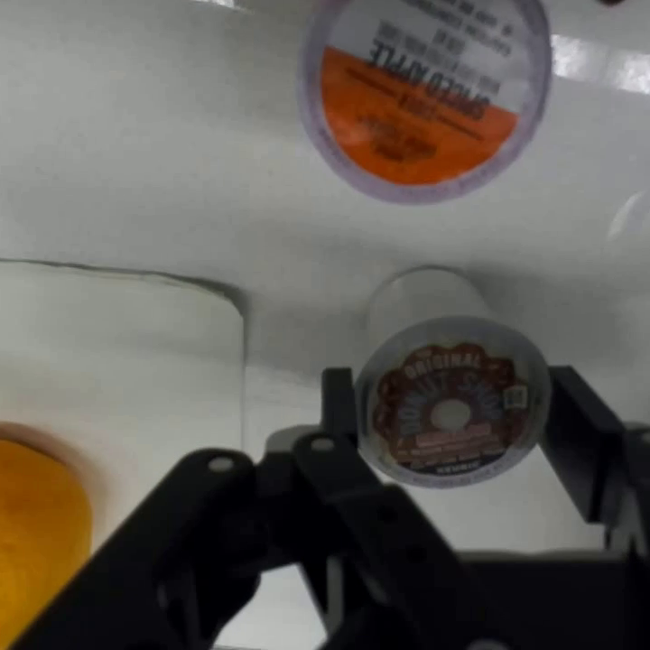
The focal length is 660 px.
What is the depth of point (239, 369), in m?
0.212
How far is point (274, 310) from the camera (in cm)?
20.3
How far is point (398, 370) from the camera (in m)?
0.153
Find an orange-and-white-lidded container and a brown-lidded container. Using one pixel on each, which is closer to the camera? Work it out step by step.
Orange-and-white-lidded container: at (422, 99), depth ≈ 13.0 cm
Brown-lidded container: at (451, 411), depth ≈ 15.7 cm
Compare the depths: 13.0 < 15.7
Answer: orange-and-white-lidded container
